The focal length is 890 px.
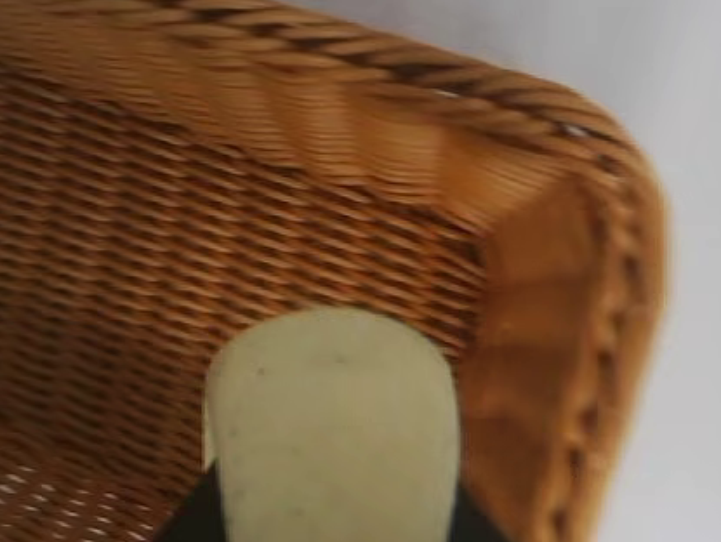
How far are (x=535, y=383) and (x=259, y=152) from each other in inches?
4.54

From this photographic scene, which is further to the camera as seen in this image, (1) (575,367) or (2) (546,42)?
(2) (546,42)

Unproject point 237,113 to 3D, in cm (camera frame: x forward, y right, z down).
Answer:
(25.7, -3.6, -4.6)

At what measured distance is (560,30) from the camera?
0.274 meters

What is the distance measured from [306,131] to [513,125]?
0.073 metres

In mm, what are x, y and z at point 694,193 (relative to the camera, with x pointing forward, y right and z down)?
(268, 98, -23)

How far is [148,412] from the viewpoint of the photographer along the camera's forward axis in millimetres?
300

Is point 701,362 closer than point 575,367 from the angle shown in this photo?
No

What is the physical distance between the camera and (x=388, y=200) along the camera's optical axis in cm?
28.2

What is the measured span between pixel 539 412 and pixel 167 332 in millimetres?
134

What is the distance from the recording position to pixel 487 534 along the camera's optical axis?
0.308 ft

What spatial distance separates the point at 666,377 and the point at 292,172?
0.131 metres

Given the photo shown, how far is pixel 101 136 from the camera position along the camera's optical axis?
299 millimetres

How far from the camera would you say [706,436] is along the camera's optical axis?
26.8cm

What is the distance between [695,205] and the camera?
0.268m

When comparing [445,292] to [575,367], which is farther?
[445,292]

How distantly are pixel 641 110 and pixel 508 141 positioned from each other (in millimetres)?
82

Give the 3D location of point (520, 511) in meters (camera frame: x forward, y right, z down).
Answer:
(0.211, 0.037, 0.057)

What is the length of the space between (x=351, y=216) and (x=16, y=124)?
12.1cm

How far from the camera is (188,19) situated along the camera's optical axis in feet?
0.695

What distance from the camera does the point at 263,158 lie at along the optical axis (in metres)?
0.284
